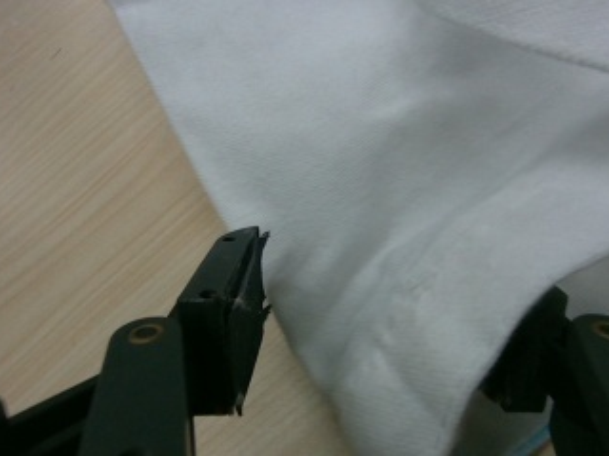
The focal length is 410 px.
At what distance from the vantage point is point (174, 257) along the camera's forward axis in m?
0.15

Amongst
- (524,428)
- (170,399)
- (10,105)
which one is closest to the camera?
(170,399)

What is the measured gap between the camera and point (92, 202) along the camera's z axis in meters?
0.18

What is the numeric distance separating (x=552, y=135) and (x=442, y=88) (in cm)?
3.6

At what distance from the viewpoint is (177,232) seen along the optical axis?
153 mm

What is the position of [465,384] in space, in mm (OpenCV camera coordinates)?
(28, 28, 71)

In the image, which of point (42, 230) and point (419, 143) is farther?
point (42, 230)

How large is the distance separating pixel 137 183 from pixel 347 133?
0.305 feet

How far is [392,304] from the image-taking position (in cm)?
8.5

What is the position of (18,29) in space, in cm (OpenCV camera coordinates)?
(-17.7, -12.3, 26.2)

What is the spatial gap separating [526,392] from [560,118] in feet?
0.22

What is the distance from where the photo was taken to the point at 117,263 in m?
0.16

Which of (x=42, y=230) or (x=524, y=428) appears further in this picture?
(x=42, y=230)

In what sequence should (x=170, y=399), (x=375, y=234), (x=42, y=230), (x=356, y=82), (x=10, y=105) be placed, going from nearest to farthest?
(x=170, y=399) → (x=375, y=234) → (x=356, y=82) → (x=42, y=230) → (x=10, y=105)

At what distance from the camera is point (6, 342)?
0.16m

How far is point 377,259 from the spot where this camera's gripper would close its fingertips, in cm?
1.5

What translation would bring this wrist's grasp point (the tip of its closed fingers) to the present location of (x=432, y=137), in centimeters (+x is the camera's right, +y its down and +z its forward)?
(2.1, -3.3, 0.1)

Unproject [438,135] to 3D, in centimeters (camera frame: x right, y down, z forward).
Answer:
(3.7, -2.6, 11.3)

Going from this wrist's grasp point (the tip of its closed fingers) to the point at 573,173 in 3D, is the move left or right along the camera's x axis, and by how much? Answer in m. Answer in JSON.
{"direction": "right", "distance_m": 0.046}

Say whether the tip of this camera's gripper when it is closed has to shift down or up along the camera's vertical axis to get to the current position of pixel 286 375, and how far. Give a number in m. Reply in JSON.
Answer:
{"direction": "down", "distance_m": 0.030}

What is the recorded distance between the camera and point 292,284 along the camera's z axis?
0.10 meters

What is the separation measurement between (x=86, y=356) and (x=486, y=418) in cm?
13.0

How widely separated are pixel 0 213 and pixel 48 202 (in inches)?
1.11

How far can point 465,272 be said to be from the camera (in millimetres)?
81

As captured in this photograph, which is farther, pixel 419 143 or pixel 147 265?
pixel 147 265

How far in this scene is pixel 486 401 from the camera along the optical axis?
81mm

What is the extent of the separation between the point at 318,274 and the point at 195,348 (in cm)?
3.8
